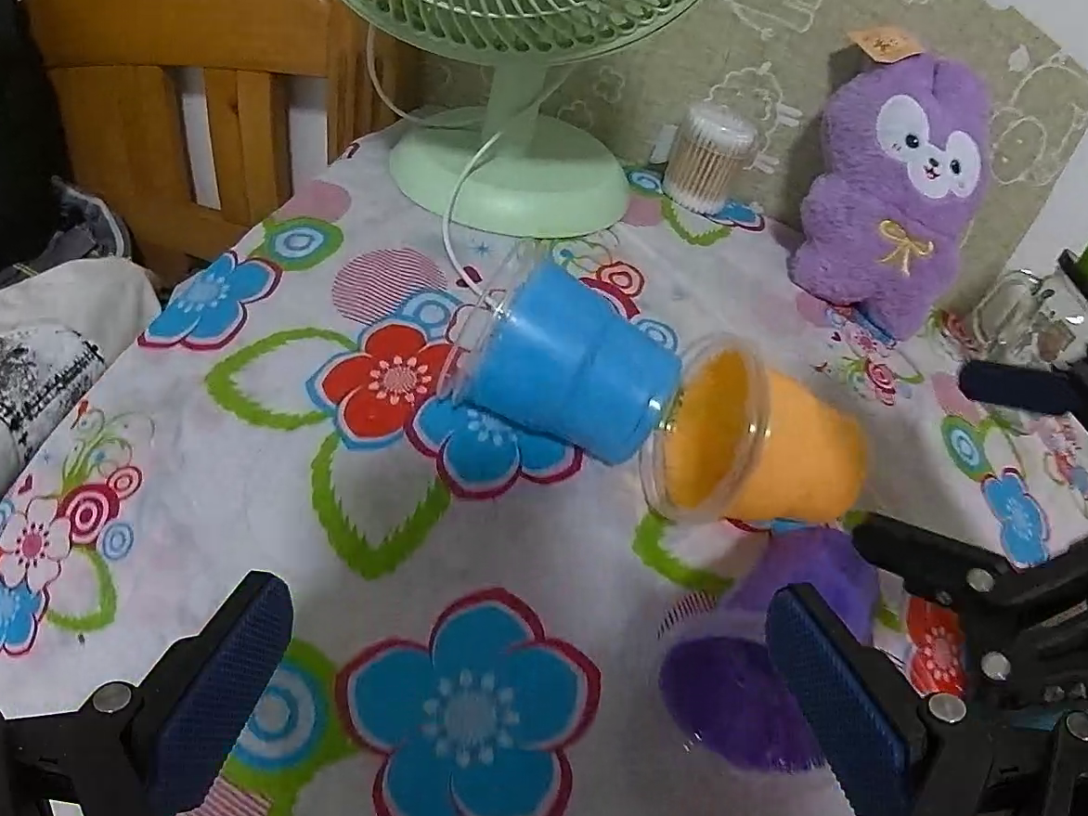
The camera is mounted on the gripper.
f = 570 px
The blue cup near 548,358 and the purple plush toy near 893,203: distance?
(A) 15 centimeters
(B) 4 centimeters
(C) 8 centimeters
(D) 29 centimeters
D
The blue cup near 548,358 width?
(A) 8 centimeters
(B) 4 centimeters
A
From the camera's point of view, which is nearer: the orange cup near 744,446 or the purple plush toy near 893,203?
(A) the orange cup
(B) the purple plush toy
A
